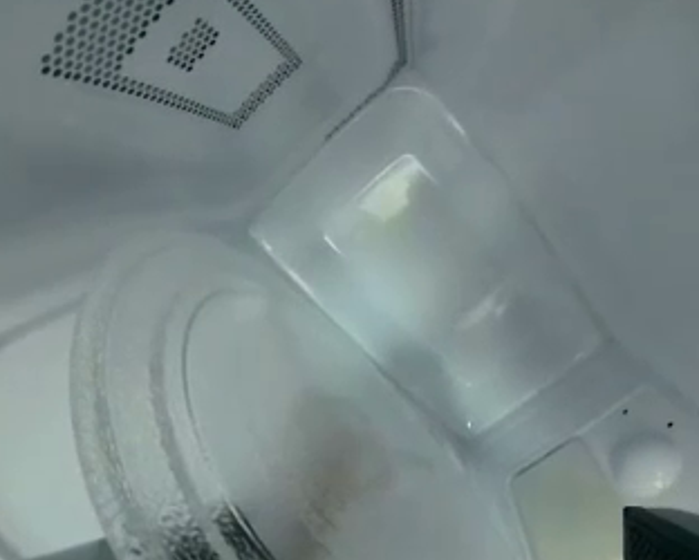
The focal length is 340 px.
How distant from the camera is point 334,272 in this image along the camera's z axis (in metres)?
0.298

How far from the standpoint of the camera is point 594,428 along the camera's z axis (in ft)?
0.592

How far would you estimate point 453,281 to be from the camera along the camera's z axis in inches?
10.75

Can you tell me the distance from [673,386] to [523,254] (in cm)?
15.4

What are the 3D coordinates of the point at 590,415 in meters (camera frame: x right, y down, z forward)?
(0.175, 0.096, 0.193)

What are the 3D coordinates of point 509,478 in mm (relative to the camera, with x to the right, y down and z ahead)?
(117, 151, 208)

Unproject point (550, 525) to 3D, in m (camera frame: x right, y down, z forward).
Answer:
(0.121, 0.154, 0.151)

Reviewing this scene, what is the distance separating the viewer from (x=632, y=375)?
18.7cm

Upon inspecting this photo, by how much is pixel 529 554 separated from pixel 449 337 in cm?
18.4

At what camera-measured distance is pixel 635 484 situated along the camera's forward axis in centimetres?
12.5

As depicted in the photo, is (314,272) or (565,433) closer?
(565,433)

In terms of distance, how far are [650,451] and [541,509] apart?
0.085 m

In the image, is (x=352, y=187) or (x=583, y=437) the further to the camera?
(x=352, y=187)

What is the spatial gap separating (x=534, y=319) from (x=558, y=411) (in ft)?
0.270

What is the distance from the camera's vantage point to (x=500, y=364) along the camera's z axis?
0.270m

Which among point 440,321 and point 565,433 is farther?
point 440,321

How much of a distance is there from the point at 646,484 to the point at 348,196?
11.44 inches

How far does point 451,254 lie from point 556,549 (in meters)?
0.230

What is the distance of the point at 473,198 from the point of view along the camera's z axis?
256 millimetres

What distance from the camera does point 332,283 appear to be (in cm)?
30.0

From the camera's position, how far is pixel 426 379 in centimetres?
29.1
